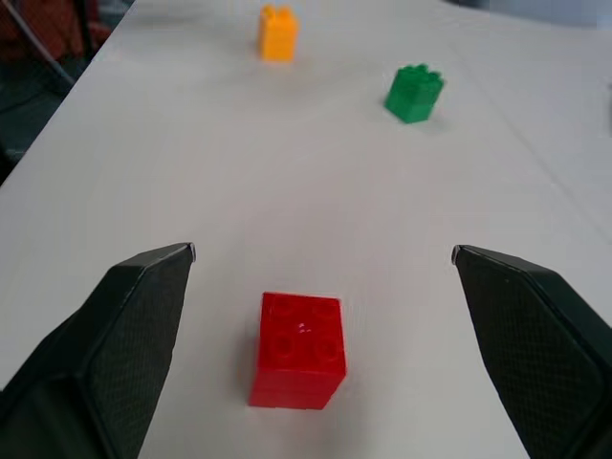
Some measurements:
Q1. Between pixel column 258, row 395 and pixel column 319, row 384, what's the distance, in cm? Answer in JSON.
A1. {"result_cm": 2.7}

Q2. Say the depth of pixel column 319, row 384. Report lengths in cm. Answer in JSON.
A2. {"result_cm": 13.9}

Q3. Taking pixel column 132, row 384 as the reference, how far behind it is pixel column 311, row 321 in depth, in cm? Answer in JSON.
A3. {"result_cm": 8.0}

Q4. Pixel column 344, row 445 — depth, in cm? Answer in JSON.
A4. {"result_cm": 15.5}

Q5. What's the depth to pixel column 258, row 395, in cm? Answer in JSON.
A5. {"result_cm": 14.8}

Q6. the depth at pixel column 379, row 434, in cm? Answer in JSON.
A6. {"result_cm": 15.8}

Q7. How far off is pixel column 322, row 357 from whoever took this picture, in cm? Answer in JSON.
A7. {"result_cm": 13.6}

